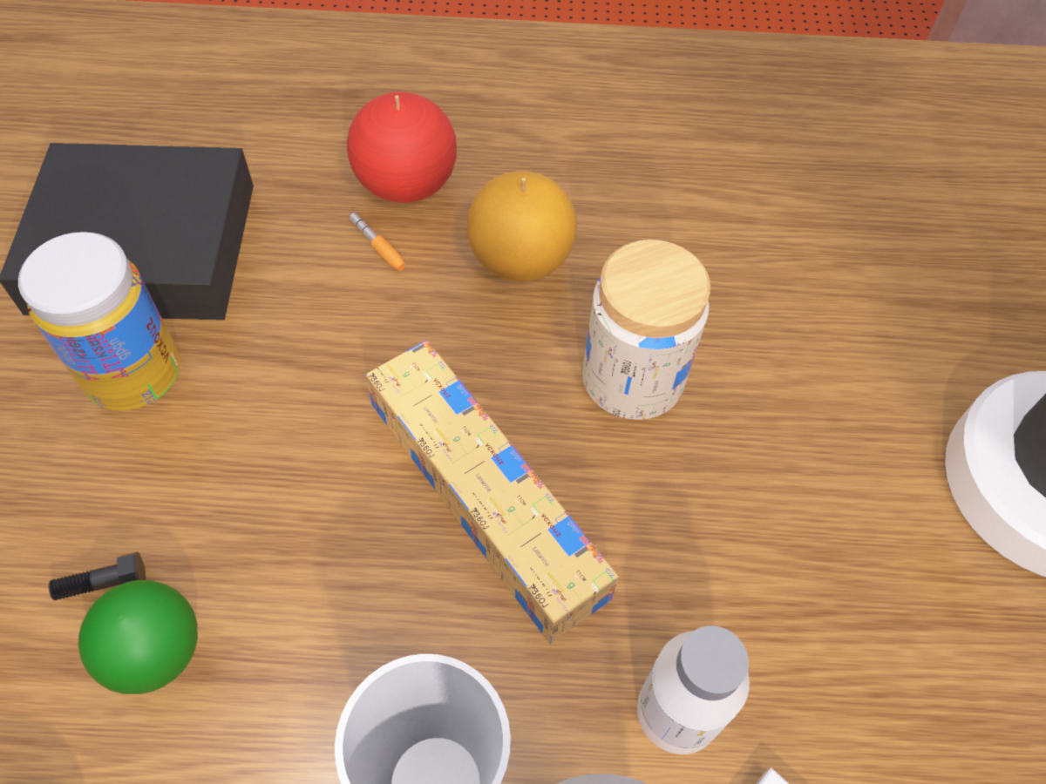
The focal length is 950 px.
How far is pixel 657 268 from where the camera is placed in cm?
52.6

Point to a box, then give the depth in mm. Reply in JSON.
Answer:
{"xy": [146, 215], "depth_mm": 621}

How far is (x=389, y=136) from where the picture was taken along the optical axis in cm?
62.8

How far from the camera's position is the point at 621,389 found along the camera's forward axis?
56.3 centimetres

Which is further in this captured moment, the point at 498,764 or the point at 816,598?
the point at 816,598

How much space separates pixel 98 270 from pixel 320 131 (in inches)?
10.06

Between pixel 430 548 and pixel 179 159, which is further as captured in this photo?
pixel 179 159

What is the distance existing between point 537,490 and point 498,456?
0.099ft

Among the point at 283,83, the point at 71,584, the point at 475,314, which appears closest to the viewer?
the point at 71,584

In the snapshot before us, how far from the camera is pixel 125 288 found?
0.518m

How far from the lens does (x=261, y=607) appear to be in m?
0.525

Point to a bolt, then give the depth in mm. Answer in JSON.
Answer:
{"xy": [99, 577], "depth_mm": 516}

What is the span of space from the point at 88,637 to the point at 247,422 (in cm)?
16.4

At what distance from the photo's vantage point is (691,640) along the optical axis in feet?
1.394

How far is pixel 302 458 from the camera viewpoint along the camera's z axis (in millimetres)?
574

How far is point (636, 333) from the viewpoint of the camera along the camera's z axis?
518 mm

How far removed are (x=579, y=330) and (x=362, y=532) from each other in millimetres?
195

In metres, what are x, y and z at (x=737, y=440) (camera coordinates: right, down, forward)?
(0.133, 0.030, 0.589)

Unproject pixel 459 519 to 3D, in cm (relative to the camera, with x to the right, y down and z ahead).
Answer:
(-3.6, 7.4, 54.9)
